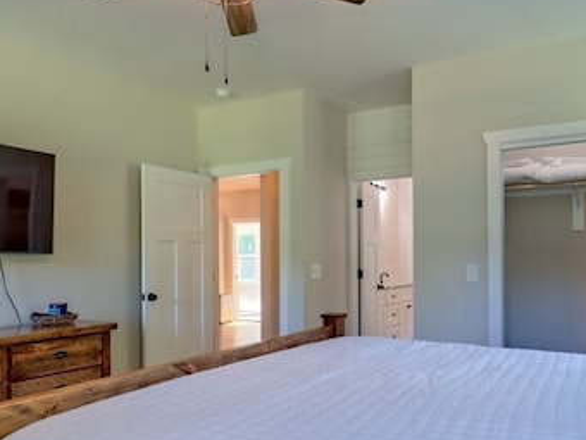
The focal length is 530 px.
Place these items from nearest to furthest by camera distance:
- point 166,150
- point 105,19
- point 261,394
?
point 261,394, point 105,19, point 166,150

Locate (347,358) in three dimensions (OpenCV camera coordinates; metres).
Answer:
(0.22, 0.55, 2.04)

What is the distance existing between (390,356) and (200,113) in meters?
3.56

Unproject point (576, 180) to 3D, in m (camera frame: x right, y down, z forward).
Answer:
(2.33, -0.32, 4.17)

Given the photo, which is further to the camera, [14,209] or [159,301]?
[159,301]

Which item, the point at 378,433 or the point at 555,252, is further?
the point at 555,252

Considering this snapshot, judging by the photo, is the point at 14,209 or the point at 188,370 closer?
the point at 188,370

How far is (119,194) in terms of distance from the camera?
4312 mm

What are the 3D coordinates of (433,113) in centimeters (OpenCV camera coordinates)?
(102, -76, 380)

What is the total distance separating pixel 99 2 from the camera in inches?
122

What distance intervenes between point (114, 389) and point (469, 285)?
2621 mm

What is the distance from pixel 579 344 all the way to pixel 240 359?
3.56 meters

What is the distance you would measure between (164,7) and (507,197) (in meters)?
3.26

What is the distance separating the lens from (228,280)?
31.9 ft

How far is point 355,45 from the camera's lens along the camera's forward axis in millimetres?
3526

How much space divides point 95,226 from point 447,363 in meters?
3.04

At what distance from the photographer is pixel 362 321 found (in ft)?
16.4

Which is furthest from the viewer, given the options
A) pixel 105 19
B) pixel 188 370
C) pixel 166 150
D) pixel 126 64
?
pixel 166 150

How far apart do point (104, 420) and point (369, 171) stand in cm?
397

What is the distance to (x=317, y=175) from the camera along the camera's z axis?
4.60 m

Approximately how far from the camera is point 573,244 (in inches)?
174

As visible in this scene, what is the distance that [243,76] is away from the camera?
13.7 ft

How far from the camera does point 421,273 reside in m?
3.73
